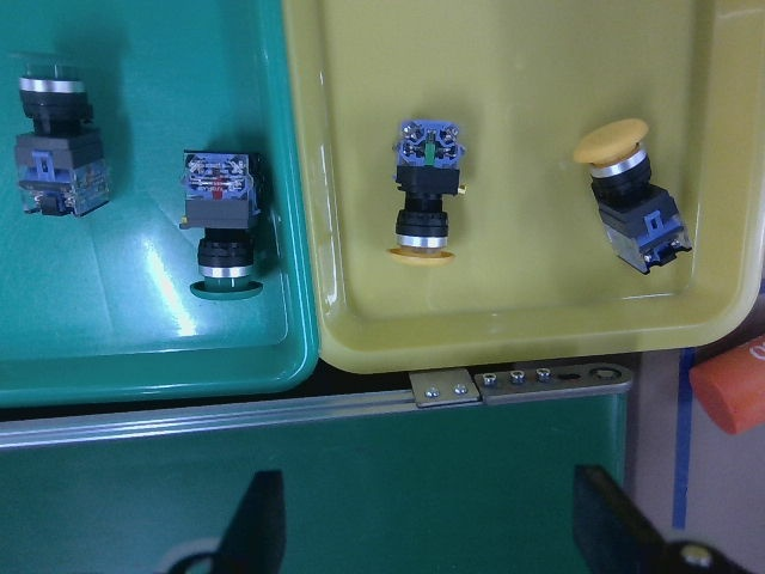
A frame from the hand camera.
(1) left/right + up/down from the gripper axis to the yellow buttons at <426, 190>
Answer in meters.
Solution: 0.01 meters to the right, 0.09 meters up
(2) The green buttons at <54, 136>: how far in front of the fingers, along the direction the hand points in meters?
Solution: 0.12 meters
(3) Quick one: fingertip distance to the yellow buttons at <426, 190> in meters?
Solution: 0.17 meters
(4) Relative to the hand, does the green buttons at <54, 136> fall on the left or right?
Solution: left
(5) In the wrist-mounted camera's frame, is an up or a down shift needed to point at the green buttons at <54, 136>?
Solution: up
